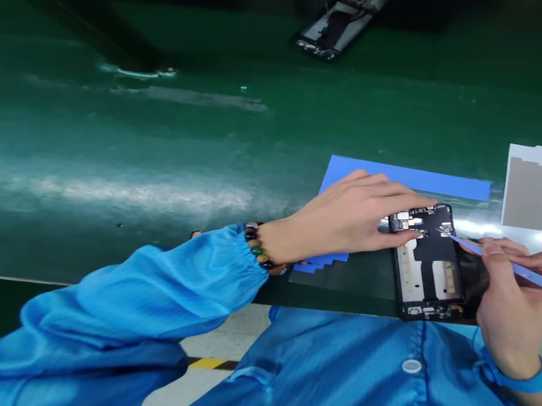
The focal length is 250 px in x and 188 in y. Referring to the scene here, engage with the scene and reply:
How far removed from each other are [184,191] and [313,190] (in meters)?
0.15

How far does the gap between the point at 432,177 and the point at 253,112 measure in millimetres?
249

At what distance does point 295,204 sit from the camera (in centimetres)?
30.6

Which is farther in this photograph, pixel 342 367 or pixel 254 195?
pixel 254 195

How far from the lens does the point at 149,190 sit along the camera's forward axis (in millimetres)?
365

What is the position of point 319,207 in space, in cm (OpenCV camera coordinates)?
(4.4, 0.6, 23.2)

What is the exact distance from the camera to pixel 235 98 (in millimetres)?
353

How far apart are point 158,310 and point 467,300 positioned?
0.29 meters

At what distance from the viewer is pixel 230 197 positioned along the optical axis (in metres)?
0.33

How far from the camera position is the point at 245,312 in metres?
1.08

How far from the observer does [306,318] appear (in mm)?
397

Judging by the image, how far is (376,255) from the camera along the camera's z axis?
26.4cm

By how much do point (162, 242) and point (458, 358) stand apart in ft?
1.22

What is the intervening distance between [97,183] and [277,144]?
8.64 inches

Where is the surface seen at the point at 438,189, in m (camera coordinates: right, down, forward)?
(0.192, -0.022, 0.250)

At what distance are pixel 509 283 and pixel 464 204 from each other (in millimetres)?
125

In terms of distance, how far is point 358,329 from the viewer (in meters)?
0.28

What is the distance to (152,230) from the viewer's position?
35.4 centimetres

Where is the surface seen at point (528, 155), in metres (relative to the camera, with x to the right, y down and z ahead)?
(0.308, -0.080, 0.220)

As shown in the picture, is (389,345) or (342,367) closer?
(342,367)
